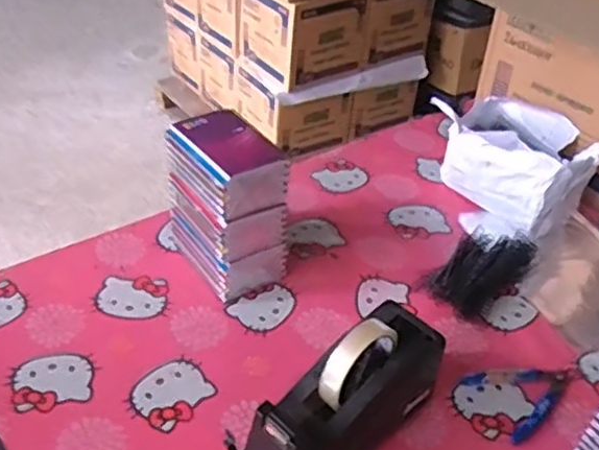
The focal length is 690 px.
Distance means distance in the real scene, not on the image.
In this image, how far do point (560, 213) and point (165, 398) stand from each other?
0.57 meters

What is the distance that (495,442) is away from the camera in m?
0.70

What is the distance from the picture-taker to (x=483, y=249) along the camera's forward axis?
3.018 feet

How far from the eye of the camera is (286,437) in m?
0.59

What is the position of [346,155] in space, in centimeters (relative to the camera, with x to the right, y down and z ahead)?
(7.6, -11.1, 110.4)

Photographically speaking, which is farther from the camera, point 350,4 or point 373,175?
point 350,4

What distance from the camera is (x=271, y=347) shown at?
30.95 inches

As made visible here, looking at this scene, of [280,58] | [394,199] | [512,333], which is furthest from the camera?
[280,58]

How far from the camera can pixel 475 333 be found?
2.673ft

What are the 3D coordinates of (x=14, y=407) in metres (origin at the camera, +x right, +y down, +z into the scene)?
(-0.287, 0.183, 0.700)

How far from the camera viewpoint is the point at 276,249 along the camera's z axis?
2.744 feet

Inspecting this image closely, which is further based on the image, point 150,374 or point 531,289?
point 531,289

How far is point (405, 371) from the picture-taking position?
0.66 metres

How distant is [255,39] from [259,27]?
8.4 cm

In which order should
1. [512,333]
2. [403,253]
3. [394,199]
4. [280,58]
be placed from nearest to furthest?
[512,333]
[403,253]
[394,199]
[280,58]

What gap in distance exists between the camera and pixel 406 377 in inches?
26.12

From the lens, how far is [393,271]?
0.89m

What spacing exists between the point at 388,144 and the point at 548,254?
1.008 ft

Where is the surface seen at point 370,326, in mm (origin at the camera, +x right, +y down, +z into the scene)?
(65, 93, 641)

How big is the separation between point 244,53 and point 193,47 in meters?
0.46

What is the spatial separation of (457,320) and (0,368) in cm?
51.3

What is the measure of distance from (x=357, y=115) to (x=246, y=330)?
185.4cm

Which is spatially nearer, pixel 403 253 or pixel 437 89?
pixel 403 253
